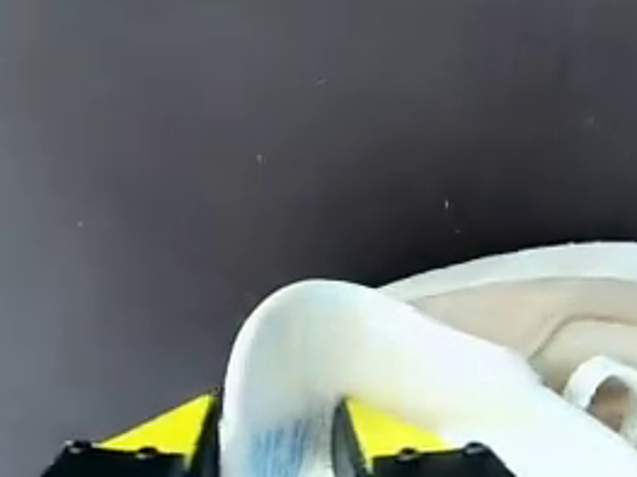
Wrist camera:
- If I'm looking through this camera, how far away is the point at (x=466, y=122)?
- 6 inches
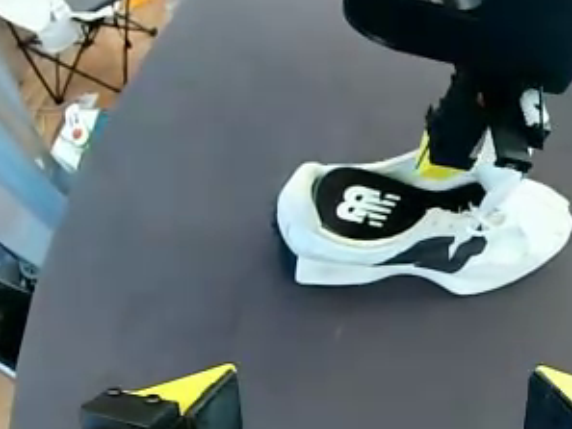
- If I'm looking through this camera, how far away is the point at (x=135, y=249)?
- 16 inches
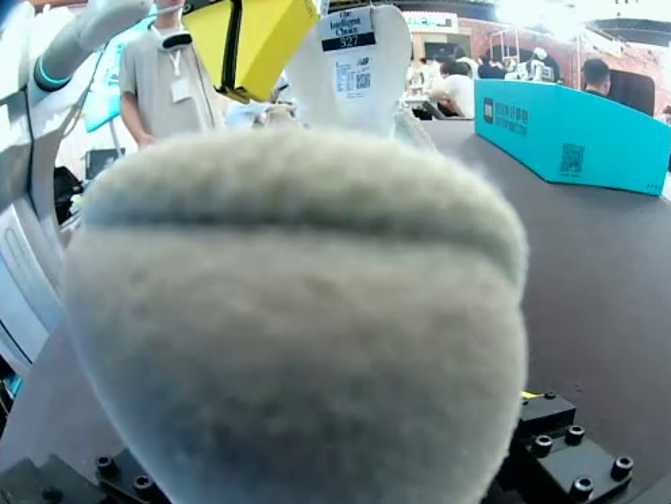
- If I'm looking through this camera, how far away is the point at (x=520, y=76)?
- 129 inches
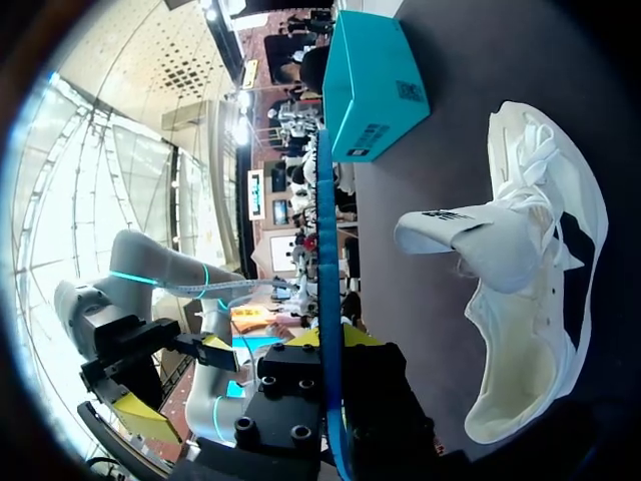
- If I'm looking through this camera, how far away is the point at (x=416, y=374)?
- 16 inches
